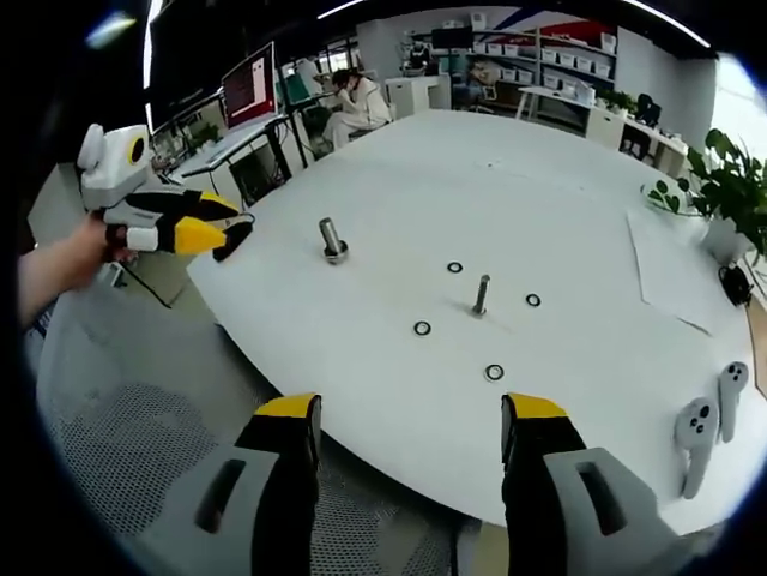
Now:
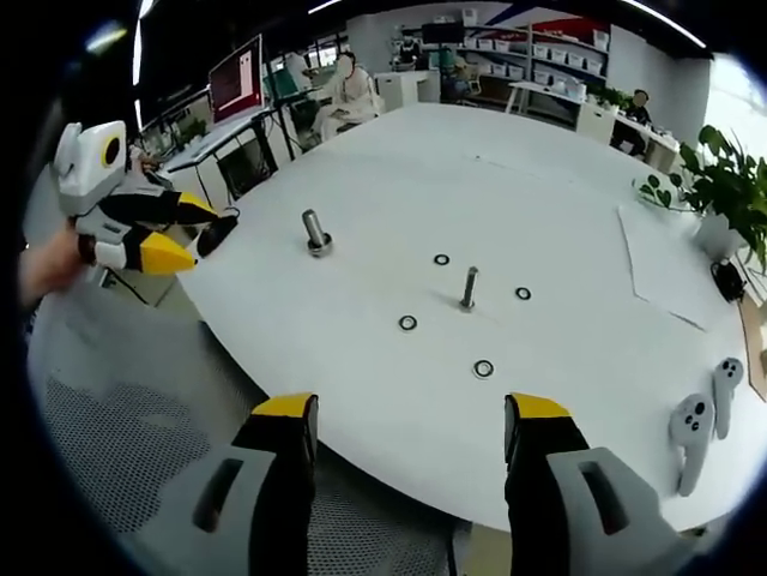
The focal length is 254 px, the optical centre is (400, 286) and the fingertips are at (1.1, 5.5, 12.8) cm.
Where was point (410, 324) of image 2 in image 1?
[424, 329]
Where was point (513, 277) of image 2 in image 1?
[523, 284]
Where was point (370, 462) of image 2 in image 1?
[383, 461]
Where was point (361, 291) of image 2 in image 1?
[375, 297]
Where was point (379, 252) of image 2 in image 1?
[393, 260]
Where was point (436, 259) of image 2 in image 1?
[449, 267]
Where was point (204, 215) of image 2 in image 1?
[227, 212]
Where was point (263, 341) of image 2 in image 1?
[278, 343]
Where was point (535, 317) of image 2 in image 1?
[544, 323]
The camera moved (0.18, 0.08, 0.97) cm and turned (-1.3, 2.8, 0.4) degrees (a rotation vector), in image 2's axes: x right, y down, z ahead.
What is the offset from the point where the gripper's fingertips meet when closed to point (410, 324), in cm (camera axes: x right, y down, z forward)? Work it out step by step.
Same point in image 1: (424, 329)
Lens distortion: small
Corrected for the turn = (424, 329) rotated by (1.3, -2.8, -0.4) degrees = (412, 323)
Parallax in x = 412 - 410 = 2 px, too small to triangulate
Depth ≈ 26.6 cm
Right of the camera = (x - centre x) × depth / focal length = (410 - 400) × 26.6 / 254 = 1.0 cm
Down from the camera = (y - centre y) × depth / focal length = (324 - 286) × 26.6 / 254 = 4.0 cm
Offset = (right, down, depth) - fingertips = (1.0, 4.0, 26.6) - (1.1, 5.5, 12.8) = (-0.1, -1.5, 13.8) cm
Between the fingers? no
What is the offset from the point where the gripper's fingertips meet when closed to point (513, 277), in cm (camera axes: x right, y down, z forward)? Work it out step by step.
Same point in image 1: (523, 284)
Lens distortion: small
Corrected for the turn = (523, 284) rotated by (1.3, -2.8, -0.4) degrees = (508, 278)
Parallax in x = 508 - 513 = -5 px, too small to triangulate
Depth ≈ 29.0 cm
Right of the camera ≈ 13.8 cm
Down from the camera ≈ -1.1 cm
Offset = (right, down, depth) - fingertips = (13.8, -1.1, 29.0) - (1.1, 5.5, 12.8) = (12.7, -6.6, 16.2) cm
Between the fingers? no
